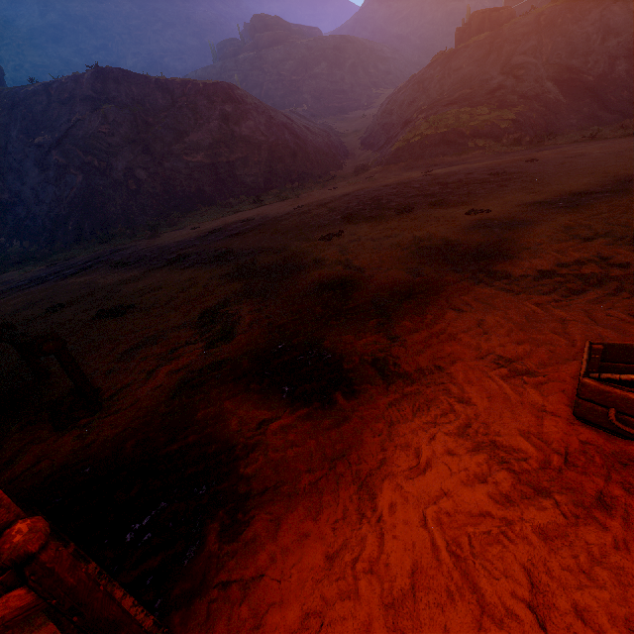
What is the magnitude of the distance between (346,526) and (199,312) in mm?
4541

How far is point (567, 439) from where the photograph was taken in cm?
207

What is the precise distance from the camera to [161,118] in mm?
25891

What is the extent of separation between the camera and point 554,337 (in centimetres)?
298

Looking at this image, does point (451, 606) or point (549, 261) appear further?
point (549, 261)

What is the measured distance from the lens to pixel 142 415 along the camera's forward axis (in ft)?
10.8

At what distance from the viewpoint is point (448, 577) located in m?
1.58

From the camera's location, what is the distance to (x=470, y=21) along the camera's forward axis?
28.6m

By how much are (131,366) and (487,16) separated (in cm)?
3900

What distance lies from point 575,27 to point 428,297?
30409mm

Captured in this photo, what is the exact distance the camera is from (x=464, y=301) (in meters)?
3.97

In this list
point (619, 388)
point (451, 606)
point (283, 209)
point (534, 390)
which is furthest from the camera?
point (283, 209)

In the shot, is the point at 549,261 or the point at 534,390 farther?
the point at 549,261

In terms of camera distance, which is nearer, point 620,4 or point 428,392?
point 428,392

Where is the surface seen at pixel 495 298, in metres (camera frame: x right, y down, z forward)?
(2.19, -0.22, 3.88)

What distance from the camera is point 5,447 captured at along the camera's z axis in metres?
3.27

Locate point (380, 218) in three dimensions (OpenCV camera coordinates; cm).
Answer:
(189, -291, 937)

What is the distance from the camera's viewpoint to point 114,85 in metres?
27.5

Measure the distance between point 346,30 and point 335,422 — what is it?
96.6 meters

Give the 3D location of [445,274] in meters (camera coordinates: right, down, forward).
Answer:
(1.95, -0.64, 4.82)

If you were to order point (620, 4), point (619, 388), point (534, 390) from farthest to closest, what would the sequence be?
point (620, 4) → point (534, 390) → point (619, 388)

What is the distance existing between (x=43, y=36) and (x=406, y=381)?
10301 centimetres

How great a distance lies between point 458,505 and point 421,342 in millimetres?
1788
